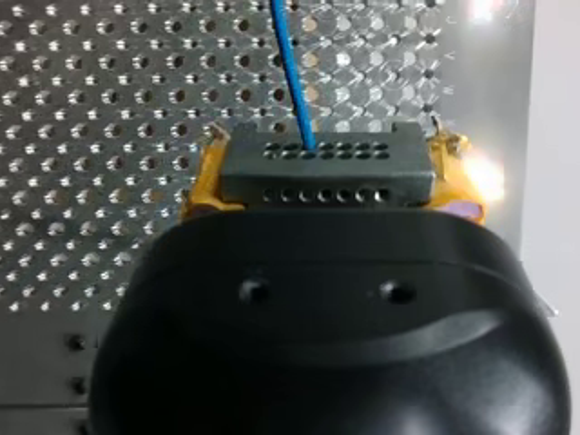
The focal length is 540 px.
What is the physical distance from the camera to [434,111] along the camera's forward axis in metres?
0.330

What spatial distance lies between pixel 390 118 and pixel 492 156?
0.068 m

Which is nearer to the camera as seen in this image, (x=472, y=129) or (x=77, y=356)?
(x=472, y=129)

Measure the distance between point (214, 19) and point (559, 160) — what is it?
23.2cm

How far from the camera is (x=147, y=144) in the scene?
0.338 m

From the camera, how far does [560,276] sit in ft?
1.187

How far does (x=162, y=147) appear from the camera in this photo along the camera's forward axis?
0.340 meters

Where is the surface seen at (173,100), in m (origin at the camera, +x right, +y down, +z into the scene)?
(-0.071, -0.071, 0.335)

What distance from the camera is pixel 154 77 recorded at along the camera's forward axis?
33.2 centimetres

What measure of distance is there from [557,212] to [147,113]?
0.269 m

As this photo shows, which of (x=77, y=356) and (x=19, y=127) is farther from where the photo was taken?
(x=77, y=356)

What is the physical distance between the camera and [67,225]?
34.8cm

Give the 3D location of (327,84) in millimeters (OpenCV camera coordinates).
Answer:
(23, -81, 329)

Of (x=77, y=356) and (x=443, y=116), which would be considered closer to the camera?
(x=443, y=116)

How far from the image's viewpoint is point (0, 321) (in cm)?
35.9

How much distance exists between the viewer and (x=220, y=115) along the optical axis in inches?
13.16

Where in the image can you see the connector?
[327, 167]

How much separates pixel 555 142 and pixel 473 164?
57 millimetres
